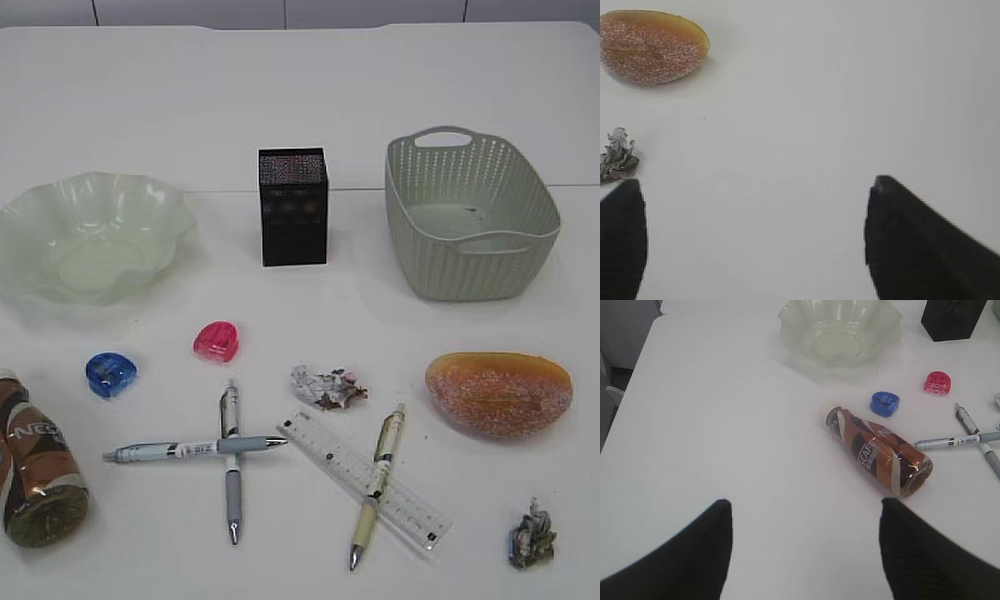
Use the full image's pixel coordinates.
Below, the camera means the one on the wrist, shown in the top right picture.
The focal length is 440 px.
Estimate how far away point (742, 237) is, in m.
0.340
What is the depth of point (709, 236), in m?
0.341
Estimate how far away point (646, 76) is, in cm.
40.8
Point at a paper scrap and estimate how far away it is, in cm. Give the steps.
Location: (614, 156)
Opposite edges: (603, 152), (634, 169)
Span in pixels = √((634 − 603)² + (169 − 152)²) = 35 px
Real span ≈ 2.8 cm
Distance from the camera = focal length × real span ÷ span in pixels = 440 × 2.8 ÷ 35 = 35.2 cm
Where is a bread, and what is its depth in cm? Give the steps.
Location: (648, 45)
Opposite edges: (649, 11), (649, 86)
Span in pixels = 86 − 11 = 75 px
Real span ≈ 7.0 cm
Distance from the camera = focal length × real span ÷ span in pixels = 440 × 7.0 ÷ 75 = 41.1 cm
